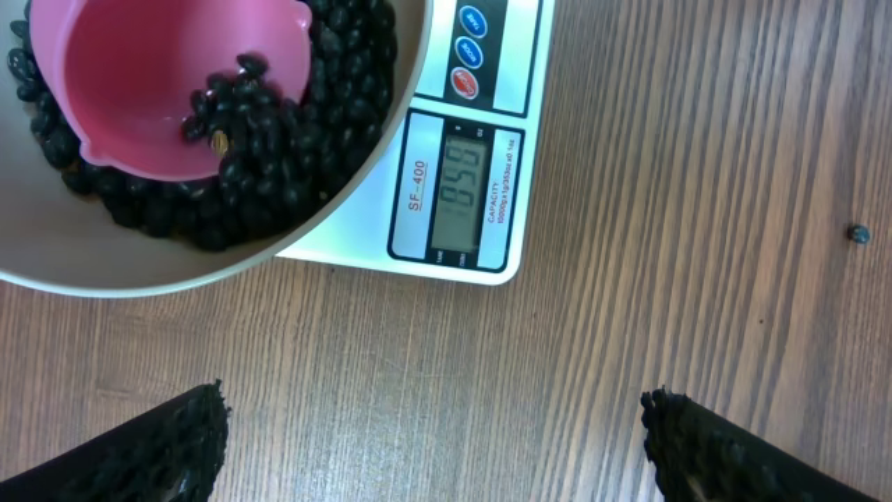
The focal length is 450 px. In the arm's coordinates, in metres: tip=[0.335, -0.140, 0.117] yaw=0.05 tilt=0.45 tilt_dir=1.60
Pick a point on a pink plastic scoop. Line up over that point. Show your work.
Pink plastic scoop: pixel (166, 70)
Where the gripper would land: (443, 321)
Error right in the picture ≈ -0.102 m
Error up in the picture ≈ 0.099 m
Picture right, in the arm's axes = (cos(yaw), sin(yaw)) = (cos(0.05), sin(0.05)) = (0.999, 0.050)
Picture up, in the arm's axes = (-sin(yaw), cos(yaw)) = (-0.050, 0.999)
Move = error right × picture right + error up × picture up = -0.102 × (0.999, 0.050) + 0.099 × (-0.050, 0.999) = (-0.107, 0.094) m
Goal = tip + move = (0.335, -0.140) + (-0.107, 0.094) = (0.228, -0.046) m
Distance to move = √((-0.107)² + 0.094²) = 0.142 m
Lined up already (within 0.02 m)? 0.142 ≥ 0.02, so no
